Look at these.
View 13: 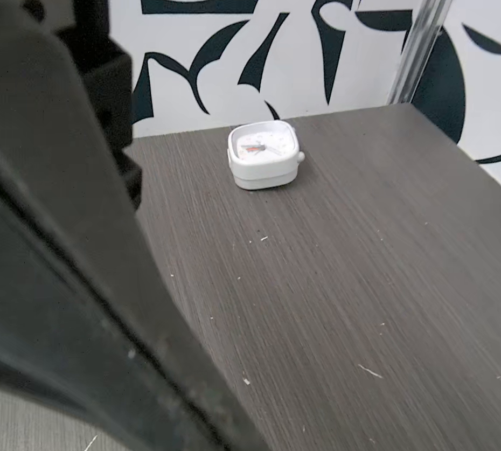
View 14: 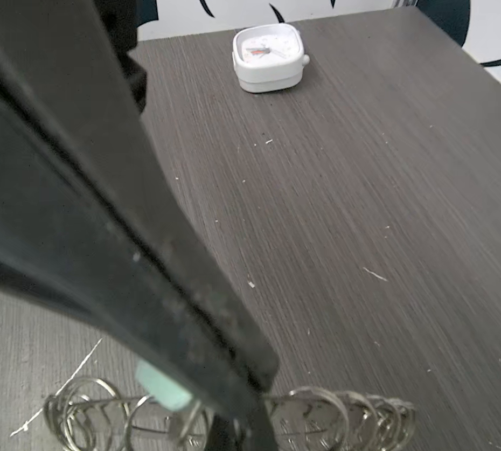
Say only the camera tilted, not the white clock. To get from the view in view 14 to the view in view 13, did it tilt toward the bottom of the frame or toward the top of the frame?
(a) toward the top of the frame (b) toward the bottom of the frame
a
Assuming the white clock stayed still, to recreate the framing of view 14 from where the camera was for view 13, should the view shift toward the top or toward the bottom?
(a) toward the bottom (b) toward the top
a
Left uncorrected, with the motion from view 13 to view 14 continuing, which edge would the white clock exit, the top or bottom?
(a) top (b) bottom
a
